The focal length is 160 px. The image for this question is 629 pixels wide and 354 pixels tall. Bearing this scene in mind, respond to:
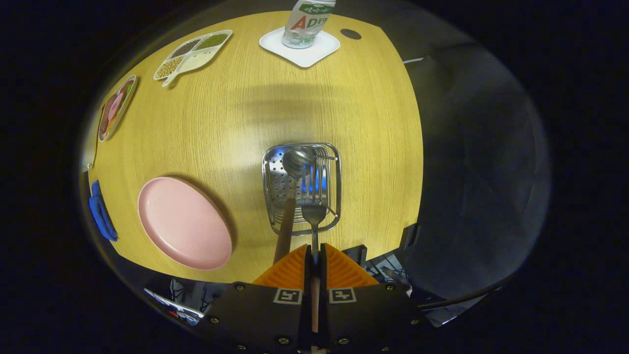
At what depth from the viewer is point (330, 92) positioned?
229 millimetres

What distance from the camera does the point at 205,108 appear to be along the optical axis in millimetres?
177

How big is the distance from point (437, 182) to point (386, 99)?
0.29 meters

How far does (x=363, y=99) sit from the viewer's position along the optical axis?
246 mm

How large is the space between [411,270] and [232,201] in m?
0.92

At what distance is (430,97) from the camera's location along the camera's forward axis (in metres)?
0.25

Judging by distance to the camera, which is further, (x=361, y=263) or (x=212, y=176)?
(x=361, y=263)

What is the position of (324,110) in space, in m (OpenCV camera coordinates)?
(0.010, -0.133, 0.233)

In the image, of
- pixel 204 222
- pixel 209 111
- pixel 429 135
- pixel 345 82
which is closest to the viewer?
pixel 209 111

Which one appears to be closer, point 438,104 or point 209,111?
point 209,111

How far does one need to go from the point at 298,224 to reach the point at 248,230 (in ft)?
0.28

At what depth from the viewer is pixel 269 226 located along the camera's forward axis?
0.25 metres

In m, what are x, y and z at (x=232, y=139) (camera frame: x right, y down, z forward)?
(-0.126, -0.074, 0.205)

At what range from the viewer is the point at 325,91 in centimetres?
22.6

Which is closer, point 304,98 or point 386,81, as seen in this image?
point 304,98

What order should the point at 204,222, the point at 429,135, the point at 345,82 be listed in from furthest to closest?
the point at 429,135
the point at 345,82
the point at 204,222

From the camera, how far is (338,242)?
0.29 metres

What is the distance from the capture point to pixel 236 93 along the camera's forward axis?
0.615 feet

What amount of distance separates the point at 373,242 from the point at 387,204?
103mm

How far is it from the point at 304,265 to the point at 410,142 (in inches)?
12.90

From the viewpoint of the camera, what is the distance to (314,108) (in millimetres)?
228

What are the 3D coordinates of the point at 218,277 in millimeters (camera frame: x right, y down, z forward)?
(-213, 229, 237)

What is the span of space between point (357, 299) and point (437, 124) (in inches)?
16.08
